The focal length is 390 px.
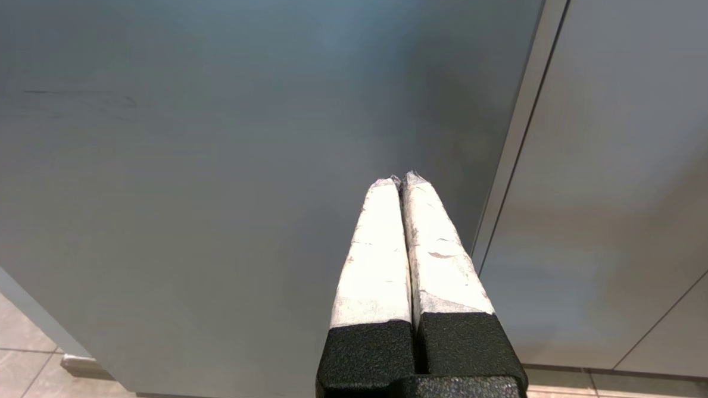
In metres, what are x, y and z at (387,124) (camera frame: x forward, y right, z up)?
(0.348, 0.031, 0.067)

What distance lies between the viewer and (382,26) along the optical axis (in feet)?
0.961

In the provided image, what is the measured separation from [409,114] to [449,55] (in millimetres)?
59

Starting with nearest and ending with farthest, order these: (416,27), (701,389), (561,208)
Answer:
(416,27), (561,208), (701,389)

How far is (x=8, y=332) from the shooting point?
3.060 ft

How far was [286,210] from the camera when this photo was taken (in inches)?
16.75

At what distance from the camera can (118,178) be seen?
40.1cm

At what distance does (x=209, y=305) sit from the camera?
1.826 feet

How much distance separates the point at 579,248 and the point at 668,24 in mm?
285

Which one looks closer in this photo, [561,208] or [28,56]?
[28,56]

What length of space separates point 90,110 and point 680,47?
51.3 centimetres

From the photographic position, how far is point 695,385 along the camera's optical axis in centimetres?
79.2

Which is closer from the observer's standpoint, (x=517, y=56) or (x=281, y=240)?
(x=517, y=56)

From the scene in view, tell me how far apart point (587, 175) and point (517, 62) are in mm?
180

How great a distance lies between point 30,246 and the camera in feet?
1.555

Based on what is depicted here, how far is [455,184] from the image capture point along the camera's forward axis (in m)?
0.399

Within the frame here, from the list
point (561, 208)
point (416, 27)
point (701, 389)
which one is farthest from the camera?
point (701, 389)

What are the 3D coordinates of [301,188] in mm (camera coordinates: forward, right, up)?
(404, -54, 11)

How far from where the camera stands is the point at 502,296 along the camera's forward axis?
0.578m

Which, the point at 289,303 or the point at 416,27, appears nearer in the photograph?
the point at 416,27

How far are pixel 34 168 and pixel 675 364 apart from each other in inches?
41.82

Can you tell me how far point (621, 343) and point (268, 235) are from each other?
664 mm

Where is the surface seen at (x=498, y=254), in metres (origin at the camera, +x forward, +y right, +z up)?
(0.512, 0.195, -0.076)
